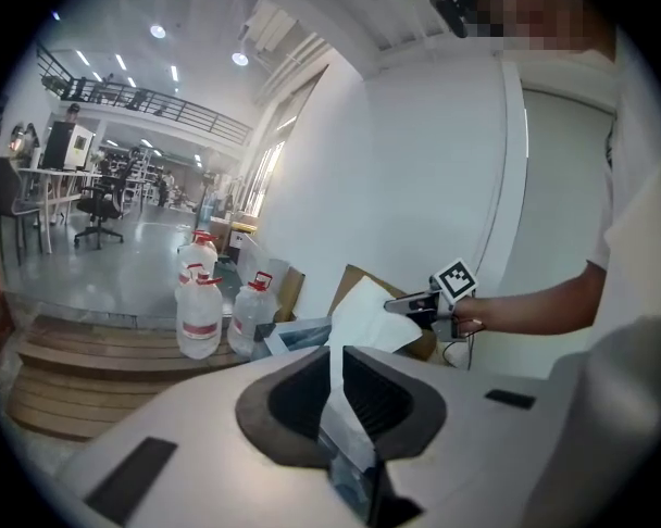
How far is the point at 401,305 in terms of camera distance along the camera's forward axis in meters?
0.325

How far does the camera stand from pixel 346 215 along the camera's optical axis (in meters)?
1.031

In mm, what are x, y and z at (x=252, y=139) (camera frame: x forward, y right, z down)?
(4271, -2527, -4029)

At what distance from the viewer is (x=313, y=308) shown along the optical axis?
45.23 inches

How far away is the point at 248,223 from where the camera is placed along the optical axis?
7.865ft

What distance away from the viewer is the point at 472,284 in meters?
0.243

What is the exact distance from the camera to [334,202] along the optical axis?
1.125 meters

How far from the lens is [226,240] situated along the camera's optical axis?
198.4 cm

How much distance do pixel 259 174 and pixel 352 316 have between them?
172.48 inches

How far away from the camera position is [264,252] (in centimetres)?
137.6

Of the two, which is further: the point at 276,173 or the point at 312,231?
the point at 276,173

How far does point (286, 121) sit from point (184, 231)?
347.2 cm

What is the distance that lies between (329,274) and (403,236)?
524 mm

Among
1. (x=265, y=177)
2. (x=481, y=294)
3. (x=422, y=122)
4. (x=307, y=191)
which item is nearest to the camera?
(x=481, y=294)

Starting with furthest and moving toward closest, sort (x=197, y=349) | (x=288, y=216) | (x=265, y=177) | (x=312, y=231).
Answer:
(x=265, y=177), (x=288, y=216), (x=312, y=231), (x=197, y=349)

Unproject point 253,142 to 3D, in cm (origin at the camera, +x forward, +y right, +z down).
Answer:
(432.1, -249.2, -392.4)

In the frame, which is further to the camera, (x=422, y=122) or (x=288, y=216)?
(x=288, y=216)

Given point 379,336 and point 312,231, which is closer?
point 379,336

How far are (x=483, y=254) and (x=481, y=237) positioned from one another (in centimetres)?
7.0

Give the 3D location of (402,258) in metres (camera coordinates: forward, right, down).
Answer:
(0.742, 0.343, -0.028)

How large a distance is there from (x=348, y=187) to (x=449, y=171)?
62.6cm

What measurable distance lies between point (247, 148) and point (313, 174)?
16.734 feet

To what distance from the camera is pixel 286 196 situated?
1.686 meters
